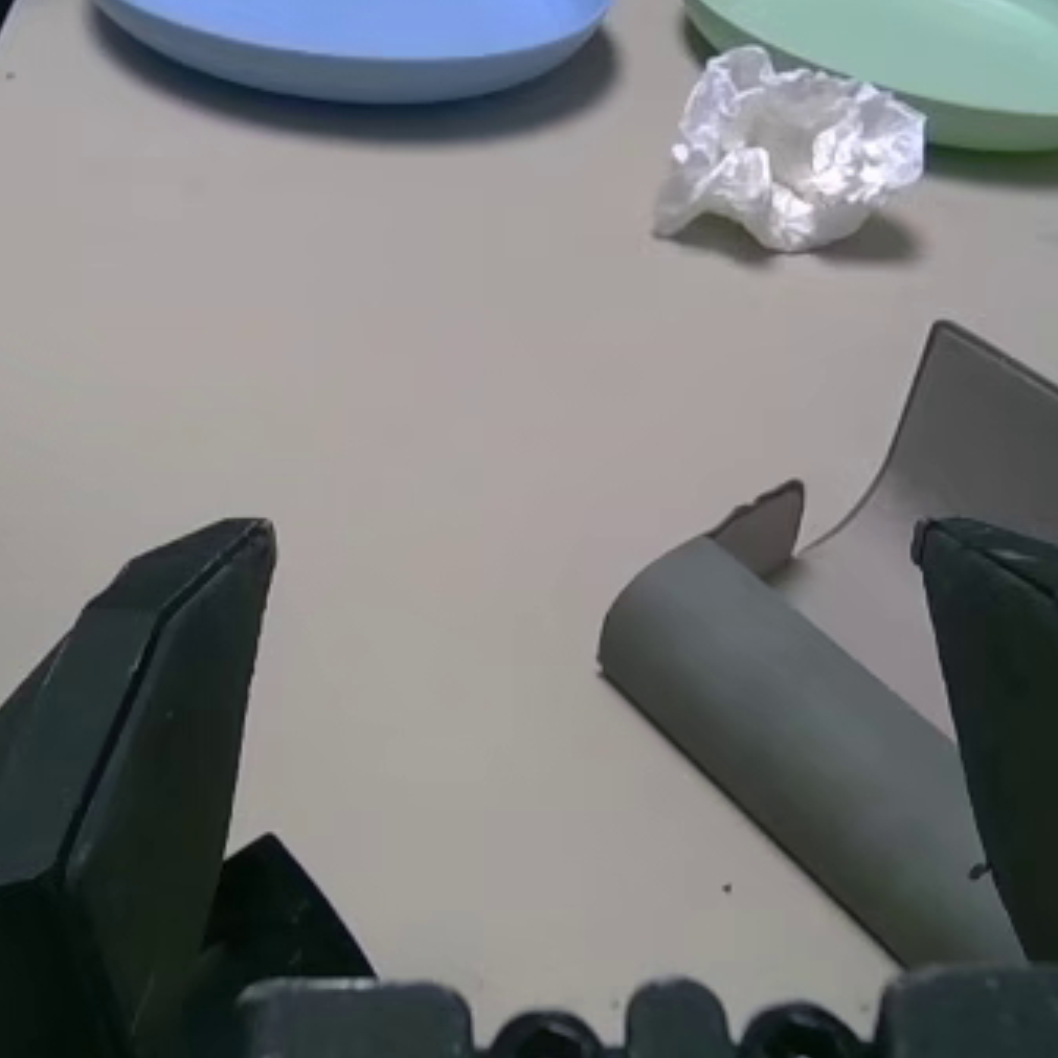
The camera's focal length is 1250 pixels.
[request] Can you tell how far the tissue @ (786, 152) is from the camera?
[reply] 370 millimetres
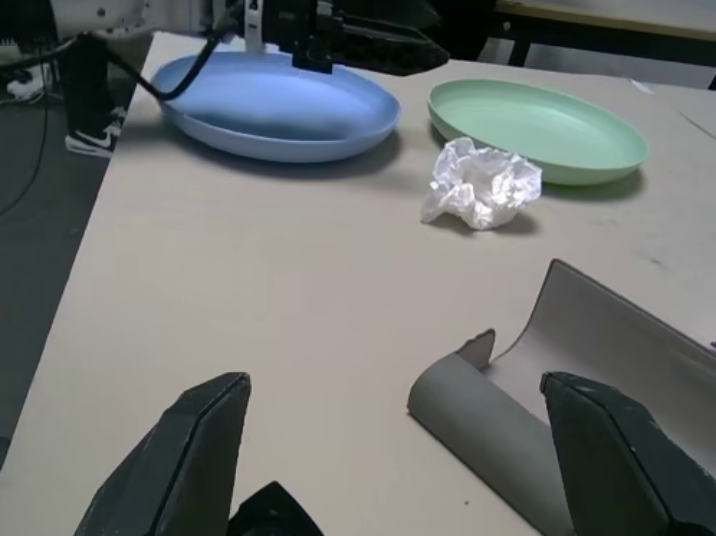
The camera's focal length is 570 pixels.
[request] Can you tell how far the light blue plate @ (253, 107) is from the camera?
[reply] 471 millimetres
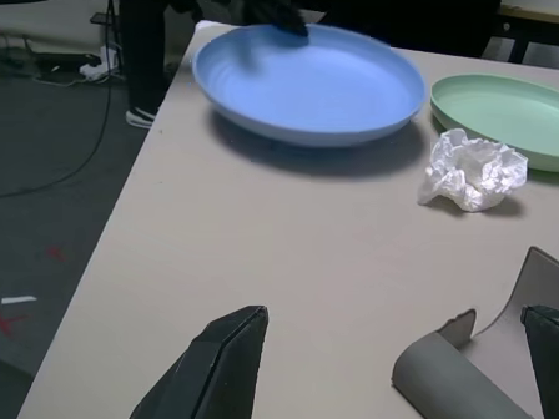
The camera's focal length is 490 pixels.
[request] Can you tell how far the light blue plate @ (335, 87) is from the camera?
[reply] 478 millimetres
